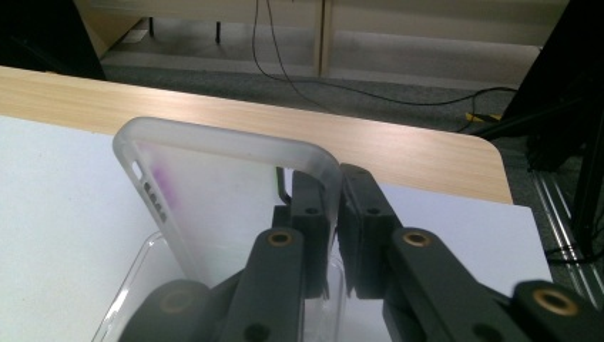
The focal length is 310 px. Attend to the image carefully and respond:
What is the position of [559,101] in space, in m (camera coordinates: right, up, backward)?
(0.835, 0.222, -0.996)

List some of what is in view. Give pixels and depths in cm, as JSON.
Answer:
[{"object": "frosted phone case", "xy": [214, 185], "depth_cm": 9.7}]

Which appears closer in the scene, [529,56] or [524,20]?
[524,20]

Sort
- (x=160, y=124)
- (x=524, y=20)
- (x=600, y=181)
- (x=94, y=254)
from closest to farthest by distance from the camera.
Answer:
1. (x=160, y=124)
2. (x=94, y=254)
3. (x=600, y=181)
4. (x=524, y=20)

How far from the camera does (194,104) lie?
361mm

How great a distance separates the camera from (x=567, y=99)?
979 mm

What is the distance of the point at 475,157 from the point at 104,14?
2016 millimetres

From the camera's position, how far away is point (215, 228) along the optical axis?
0.129 m

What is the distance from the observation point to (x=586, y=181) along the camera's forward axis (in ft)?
3.135

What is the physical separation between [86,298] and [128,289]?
1.07 inches

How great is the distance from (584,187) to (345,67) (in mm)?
1087

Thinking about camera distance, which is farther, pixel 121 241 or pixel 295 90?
pixel 295 90

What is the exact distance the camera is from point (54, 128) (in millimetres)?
304

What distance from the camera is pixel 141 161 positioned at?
0.290 feet

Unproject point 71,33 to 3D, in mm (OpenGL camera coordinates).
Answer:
(-840, 502, -1125)

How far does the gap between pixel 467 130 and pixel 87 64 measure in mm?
1606

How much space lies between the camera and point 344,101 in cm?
144.5

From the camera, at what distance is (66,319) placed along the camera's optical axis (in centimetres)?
19.5
